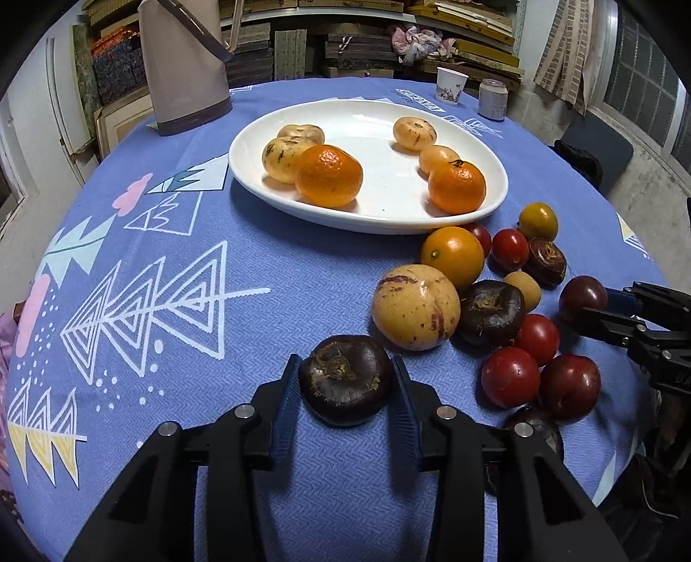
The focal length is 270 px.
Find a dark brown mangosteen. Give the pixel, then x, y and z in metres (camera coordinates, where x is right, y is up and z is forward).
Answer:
[345,380], at (0.000, -0.035, 0.103)

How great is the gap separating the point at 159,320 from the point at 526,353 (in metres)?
0.210

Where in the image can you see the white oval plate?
(388,116)

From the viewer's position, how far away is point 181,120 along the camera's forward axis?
0.321 metres

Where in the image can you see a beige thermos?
(181, 65)

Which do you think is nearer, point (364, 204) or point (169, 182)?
point (364, 204)

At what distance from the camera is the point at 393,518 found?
8.5cm

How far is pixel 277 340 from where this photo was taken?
13.5cm

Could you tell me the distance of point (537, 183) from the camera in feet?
0.869

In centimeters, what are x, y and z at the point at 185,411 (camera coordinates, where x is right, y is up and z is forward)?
(-8.2, -6.0, 10.8)

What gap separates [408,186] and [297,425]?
0.645ft

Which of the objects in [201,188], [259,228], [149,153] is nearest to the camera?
[259,228]

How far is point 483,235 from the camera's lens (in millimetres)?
158

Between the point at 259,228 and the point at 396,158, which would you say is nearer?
the point at 259,228

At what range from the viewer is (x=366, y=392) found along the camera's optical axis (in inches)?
3.95

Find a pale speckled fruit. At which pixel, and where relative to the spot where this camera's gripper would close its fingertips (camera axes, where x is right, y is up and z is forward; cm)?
(416, 313), offset (3.1, 2.6, -1.6)

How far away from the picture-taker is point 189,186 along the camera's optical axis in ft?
0.724

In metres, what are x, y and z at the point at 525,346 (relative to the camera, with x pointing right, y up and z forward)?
(0.095, -0.028, 0.117)

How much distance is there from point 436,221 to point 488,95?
506 mm

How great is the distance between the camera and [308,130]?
0.679 ft

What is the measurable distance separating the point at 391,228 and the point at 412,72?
1522 millimetres

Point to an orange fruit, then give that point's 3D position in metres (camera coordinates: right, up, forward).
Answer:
[453,257], at (0.057, 0.020, 0.133)
